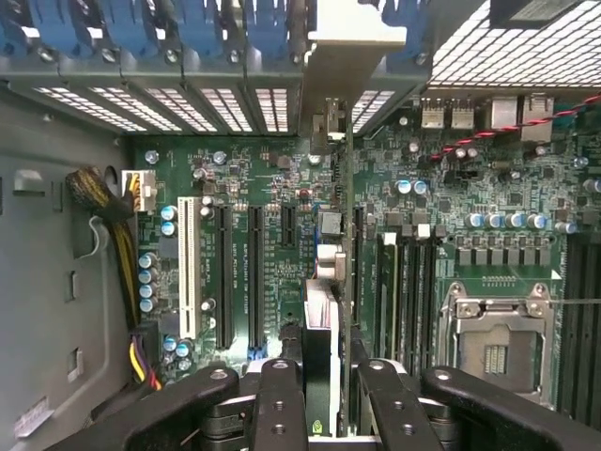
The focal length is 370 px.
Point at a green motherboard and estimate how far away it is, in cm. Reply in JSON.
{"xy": [254, 179], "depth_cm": 23.0}
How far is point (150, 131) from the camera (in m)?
0.21
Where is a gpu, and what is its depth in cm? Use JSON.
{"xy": [324, 349], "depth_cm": 11.6}
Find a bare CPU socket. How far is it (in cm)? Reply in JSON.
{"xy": [493, 349], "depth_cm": 23.9}
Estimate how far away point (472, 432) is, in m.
0.10
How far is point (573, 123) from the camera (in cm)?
22.9
